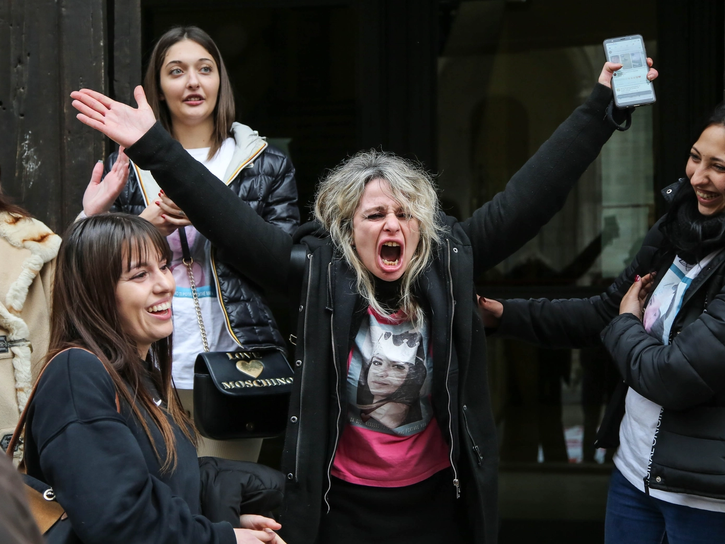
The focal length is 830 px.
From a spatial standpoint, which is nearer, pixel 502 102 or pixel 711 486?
pixel 711 486

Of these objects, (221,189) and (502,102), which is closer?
(221,189)

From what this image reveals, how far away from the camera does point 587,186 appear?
587 centimetres

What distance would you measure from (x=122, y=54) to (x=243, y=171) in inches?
29.2

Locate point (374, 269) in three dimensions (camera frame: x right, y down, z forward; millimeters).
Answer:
(34, -7, 2322)

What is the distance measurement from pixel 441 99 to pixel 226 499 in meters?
4.43

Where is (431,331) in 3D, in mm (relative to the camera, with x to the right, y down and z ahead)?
(193, 167, 2315)

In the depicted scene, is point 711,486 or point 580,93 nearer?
point 711,486

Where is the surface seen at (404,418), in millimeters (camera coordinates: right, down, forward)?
(118, 410, 2324)

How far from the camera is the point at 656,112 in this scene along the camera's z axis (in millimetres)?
5283

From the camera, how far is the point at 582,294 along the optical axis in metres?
5.54

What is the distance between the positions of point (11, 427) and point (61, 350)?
862 millimetres

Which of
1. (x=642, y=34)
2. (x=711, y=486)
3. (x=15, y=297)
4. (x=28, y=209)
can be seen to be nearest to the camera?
(x=711, y=486)

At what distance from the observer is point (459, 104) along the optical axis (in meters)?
5.84

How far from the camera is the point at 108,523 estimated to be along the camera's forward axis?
1497mm

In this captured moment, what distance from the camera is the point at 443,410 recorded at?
7.43 ft

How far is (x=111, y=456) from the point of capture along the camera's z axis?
5.01ft

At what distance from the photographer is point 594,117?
7.66ft

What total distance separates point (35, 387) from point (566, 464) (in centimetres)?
463

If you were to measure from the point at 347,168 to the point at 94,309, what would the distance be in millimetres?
947

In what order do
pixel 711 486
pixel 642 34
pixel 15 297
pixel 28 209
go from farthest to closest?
1. pixel 642 34
2. pixel 28 209
3. pixel 15 297
4. pixel 711 486

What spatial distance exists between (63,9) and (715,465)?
2637mm

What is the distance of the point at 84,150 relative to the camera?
306cm
